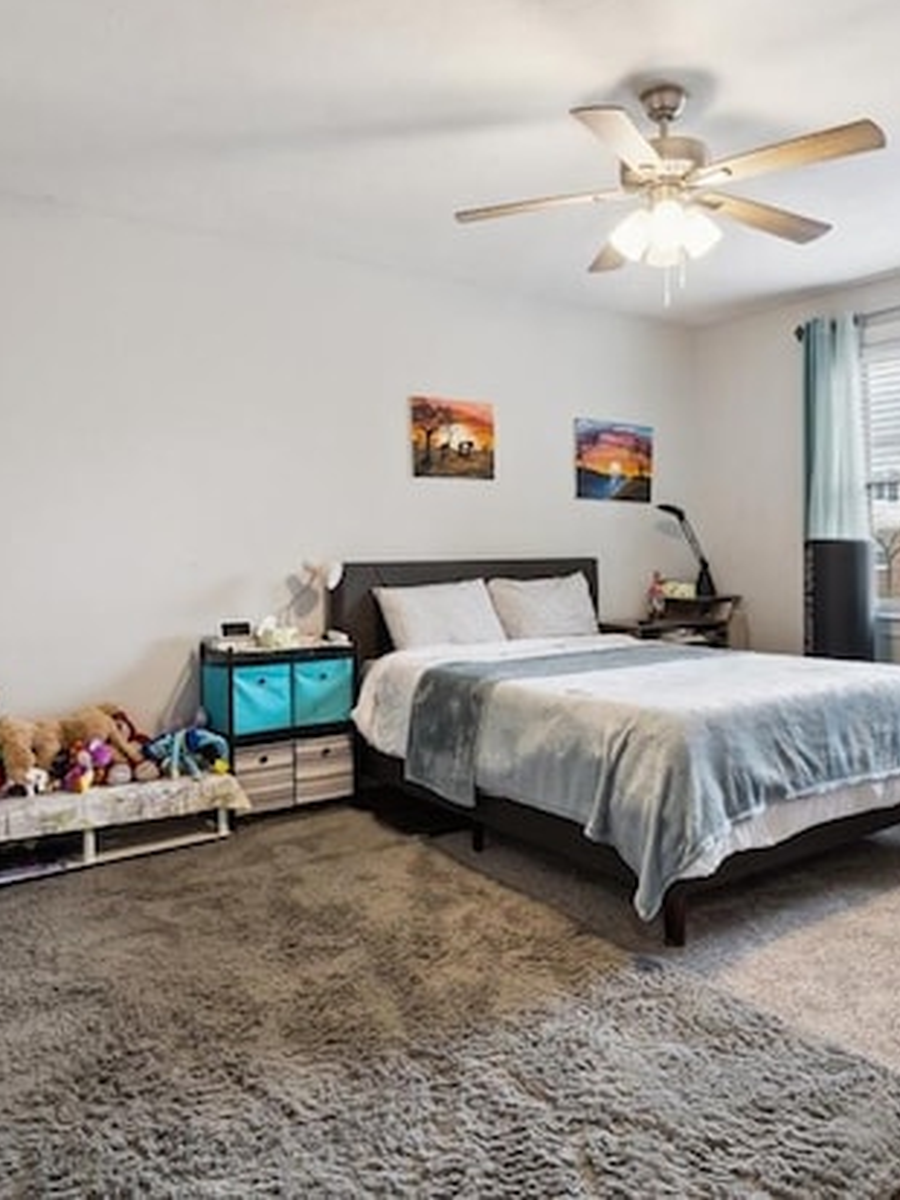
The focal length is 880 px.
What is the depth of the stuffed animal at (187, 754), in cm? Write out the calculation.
Edge pixels: (147, 753), (229, 746)
Actual size ≈ 33.5 cm
Size in the image = √((229 − 147)² + (753 − 746)²) = 82 px
Distance = focal length × actual size / size in the image = 880 × 33.5 / 82 = 359.5 cm
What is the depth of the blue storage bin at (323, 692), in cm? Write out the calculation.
Edge pixels: (322, 658), (322, 725)
Actual size ≈ 29.6 cm
Size in the image = 725 − 658 = 67 px
Distance = focal length × actual size / size in the image = 880 × 29.6 / 67 = 388.8 cm
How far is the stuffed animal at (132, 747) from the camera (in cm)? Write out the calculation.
Edge pixels: (106, 702), (154, 779)
Actual size ≈ 36.3 cm
Size in the image = √((154 − 106)² + (779 − 702)²) = 91 px
Distance = focal length × actual size / size in the image = 880 × 36.3 / 91 = 351.0 cm
